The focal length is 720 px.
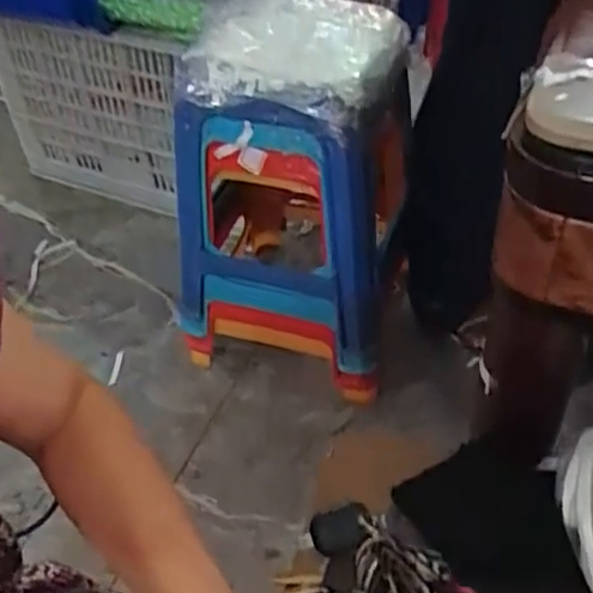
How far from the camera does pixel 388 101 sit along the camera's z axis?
971 millimetres

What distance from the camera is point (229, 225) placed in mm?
1512

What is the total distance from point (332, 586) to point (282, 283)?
0.682 m

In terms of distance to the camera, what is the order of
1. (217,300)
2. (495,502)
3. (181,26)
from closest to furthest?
(495,502), (217,300), (181,26)

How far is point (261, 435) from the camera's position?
4.065ft

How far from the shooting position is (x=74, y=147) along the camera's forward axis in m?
1.651

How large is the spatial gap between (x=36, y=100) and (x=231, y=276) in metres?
0.812

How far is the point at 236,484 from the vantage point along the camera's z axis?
1.254 m

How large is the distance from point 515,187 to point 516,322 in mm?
98

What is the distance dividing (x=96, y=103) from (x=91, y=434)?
4.162 feet

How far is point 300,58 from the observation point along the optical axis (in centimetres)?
101.6

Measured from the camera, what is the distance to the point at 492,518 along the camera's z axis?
468 millimetres

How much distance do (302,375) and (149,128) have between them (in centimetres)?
66.2

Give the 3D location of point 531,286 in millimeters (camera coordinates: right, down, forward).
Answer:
(147, -6, 444)

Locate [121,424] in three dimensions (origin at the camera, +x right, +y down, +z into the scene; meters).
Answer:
(-0.108, 0.080, 0.449)

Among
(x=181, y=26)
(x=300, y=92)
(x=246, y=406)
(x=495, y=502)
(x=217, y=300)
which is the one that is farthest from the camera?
(x=181, y=26)

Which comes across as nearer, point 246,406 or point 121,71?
point 246,406

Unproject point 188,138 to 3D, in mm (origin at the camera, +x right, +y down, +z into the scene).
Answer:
(-153, -225, 1023)

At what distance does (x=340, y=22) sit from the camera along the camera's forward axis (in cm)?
105.9

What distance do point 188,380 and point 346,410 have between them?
0.283 metres

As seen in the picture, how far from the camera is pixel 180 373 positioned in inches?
49.67

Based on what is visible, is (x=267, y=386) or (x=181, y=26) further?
(x=181, y=26)

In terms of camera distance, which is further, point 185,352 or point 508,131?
point 185,352
